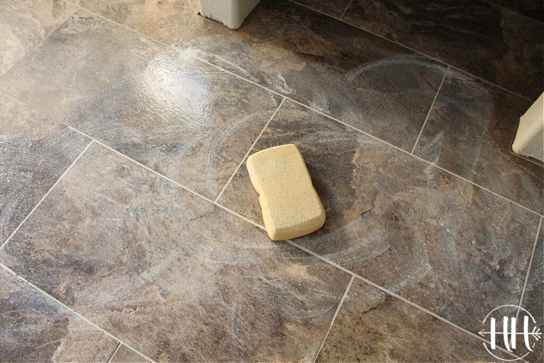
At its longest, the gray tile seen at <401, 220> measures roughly 56 cm.
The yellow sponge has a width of 10 cm.
